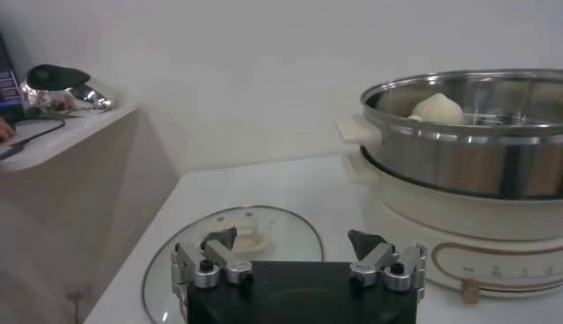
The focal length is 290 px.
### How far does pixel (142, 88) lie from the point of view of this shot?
Looks like 0.707 m.

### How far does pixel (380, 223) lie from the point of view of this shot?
Looks like 0.405 m.

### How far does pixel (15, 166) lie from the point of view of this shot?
Looks like 0.418 m.

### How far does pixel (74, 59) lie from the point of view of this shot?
Looks like 0.681 m.

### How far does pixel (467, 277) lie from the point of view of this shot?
Looks like 0.330 m.

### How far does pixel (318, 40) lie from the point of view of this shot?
Looks like 0.657 m.

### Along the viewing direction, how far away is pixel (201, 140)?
That's 0.760 m.

